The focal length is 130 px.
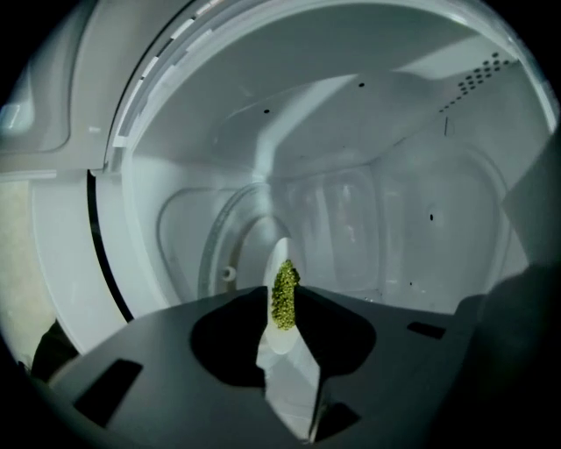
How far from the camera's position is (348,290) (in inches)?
10.73
